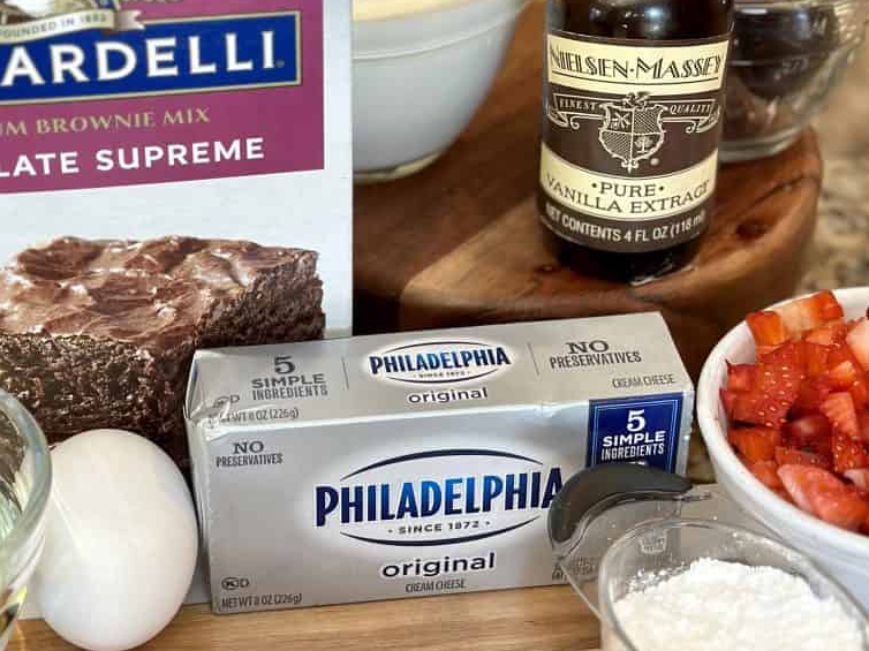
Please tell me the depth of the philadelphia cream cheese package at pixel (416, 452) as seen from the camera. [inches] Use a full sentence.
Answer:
From the lens, the philadelphia cream cheese package at pixel (416, 452) is about 25.2 in away.
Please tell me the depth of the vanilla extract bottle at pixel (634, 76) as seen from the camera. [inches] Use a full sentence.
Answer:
From the lens, the vanilla extract bottle at pixel (634, 76) is about 25.8 in away.
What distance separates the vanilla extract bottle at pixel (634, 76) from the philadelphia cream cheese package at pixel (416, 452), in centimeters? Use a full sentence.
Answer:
The estimated distance from the philadelphia cream cheese package at pixel (416, 452) to the vanilla extract bottle at pixel (634, 76) is 11.7 cm.
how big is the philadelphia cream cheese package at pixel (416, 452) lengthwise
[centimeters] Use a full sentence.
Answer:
Taking its longest dimension, the philadelphia cream cheese package at pixel (416, 452) measures about 13.5 cm.
